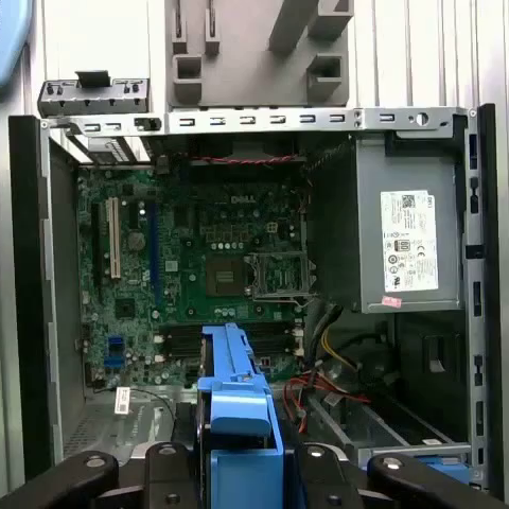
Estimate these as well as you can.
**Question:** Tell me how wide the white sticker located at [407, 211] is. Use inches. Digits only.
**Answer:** 1.6

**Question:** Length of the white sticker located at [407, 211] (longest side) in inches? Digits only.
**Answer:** 3.1

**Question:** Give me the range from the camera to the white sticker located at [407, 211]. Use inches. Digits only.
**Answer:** 12.7

